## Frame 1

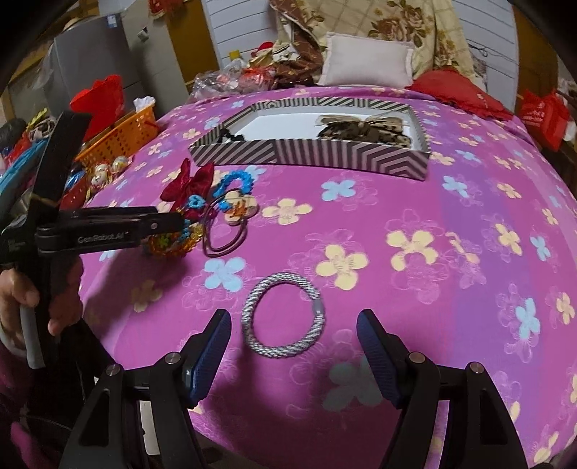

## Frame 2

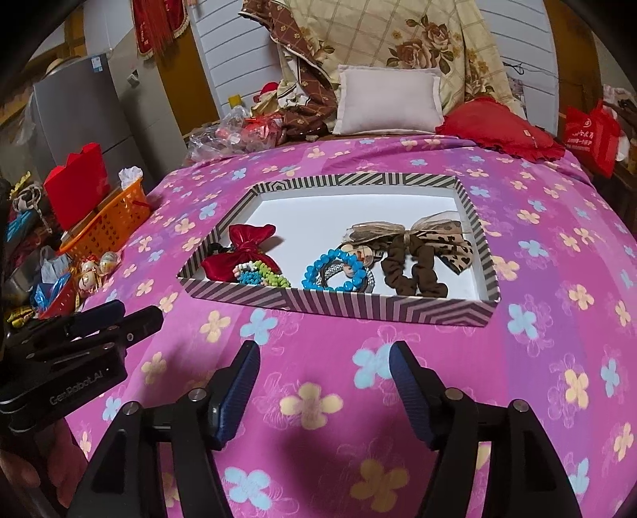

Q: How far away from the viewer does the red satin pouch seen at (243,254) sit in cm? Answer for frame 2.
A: 27.0
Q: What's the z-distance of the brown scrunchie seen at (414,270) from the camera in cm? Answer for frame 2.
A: 21.7
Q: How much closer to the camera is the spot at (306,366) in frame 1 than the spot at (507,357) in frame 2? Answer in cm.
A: 3.1
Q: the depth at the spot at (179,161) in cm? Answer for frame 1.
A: 36.0
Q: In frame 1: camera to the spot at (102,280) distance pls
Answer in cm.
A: 19.9
